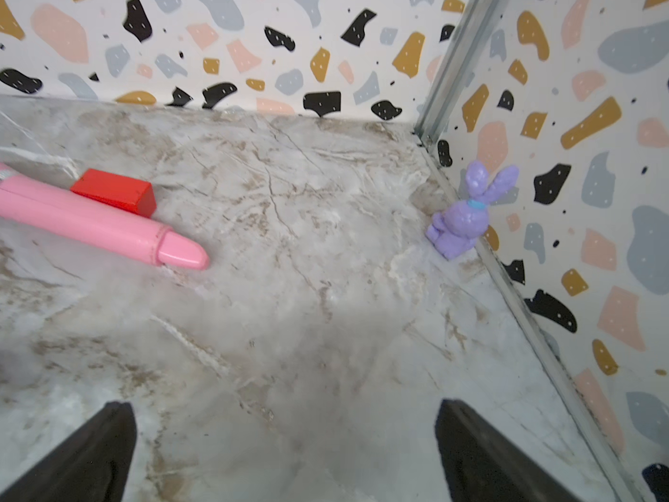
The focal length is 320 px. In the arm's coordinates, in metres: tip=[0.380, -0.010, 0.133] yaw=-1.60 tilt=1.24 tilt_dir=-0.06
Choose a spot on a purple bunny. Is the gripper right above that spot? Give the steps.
Purple bunny: pixel (464, 217)
Going straight down, the gripper lands at: (267, 490)
Gap right in the picture ≈ 0.156 m
Gap up in the picture ≈ 0.173 m
Picture right, in the arm's axes = (cos(yaw), sin(yaw)) = (cos(-1.60), sin(-1.60)) = (-0.029, -1.000)
Picture up, in the arm's axes = (-sin(yaw), cos(yaw)) = (1.000, -0.029)
Move = gap right × picture right + gap up × picture up = 0.156 × (-0.029, -1.000) + 0.173 × (1.000, -0.029) = (0.168, -0.161) m
New position = tip + move = (0.380, -0.010) + (0.168, -0.161) = (0.548, -0.171) m
Length of the move = √(0.168² + (-0.161)²) = 0.233 m
Lined up (within 0.02 m)? 0.233 ≥ 0.02, so no
